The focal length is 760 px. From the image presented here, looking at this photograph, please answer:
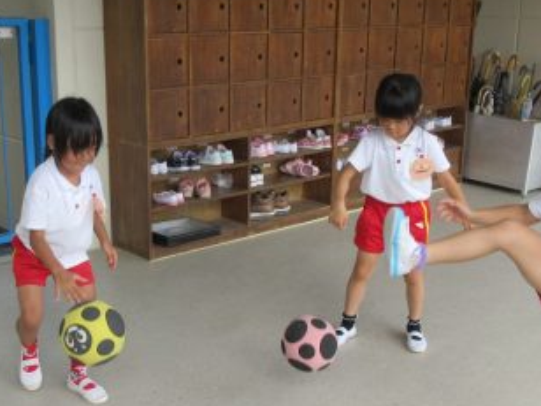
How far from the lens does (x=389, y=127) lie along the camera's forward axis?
128 inches

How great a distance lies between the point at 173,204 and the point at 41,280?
2020mm

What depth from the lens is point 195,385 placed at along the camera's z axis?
9.87 feet

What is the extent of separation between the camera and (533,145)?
6.31 metres

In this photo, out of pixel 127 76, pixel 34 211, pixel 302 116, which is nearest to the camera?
pixel 34 211

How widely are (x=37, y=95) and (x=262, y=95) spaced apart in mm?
1475

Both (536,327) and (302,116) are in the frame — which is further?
(302,116)

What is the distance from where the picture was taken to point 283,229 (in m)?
5.27

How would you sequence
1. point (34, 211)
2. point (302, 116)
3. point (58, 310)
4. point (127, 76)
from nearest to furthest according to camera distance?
point (34, 211), point (58, 310), point (127, 76), point (302, 116)

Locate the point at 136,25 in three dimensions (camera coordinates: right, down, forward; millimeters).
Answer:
(-767, -1011, 4272)

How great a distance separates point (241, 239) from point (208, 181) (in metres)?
0.45

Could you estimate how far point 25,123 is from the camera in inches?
175

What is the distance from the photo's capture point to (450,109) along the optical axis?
6.68 m

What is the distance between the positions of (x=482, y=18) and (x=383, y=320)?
13.8 ft

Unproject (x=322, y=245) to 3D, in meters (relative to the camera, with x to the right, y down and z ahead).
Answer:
(0.33, 0.27, 4.93)

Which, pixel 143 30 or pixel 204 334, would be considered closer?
pixel 204 334

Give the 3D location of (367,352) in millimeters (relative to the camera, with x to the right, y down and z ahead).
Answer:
(425, 658, 3375)

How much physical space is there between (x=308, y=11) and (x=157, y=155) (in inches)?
55.4

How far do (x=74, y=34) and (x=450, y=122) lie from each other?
349 cm

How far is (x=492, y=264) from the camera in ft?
15.2

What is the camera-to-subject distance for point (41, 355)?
3184mm

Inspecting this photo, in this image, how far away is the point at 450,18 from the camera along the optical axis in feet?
20.6

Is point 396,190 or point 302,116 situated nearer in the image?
point 396,190
